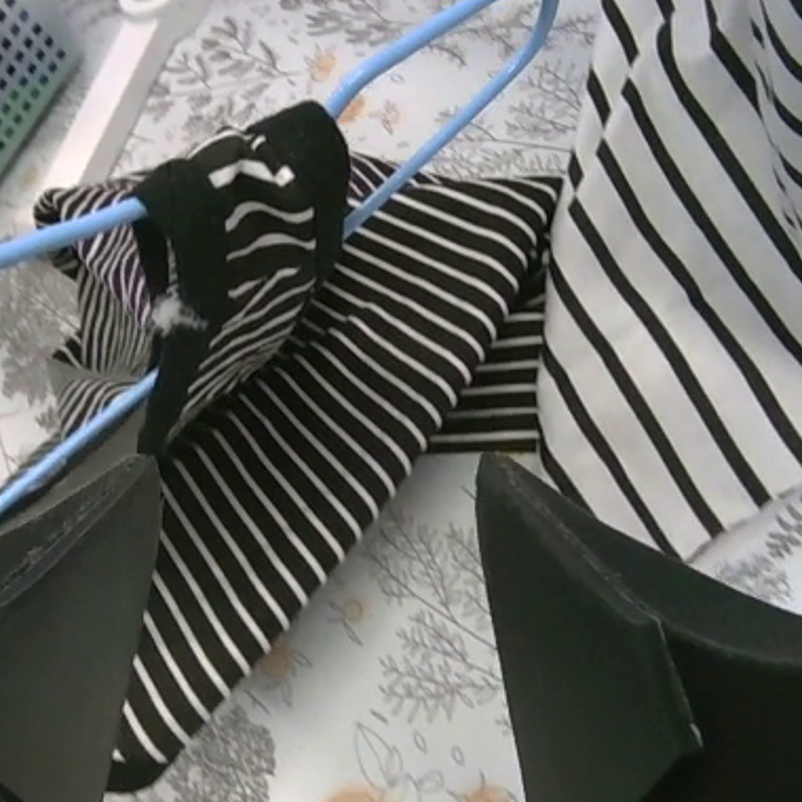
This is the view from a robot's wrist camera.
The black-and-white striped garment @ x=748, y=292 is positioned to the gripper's right.
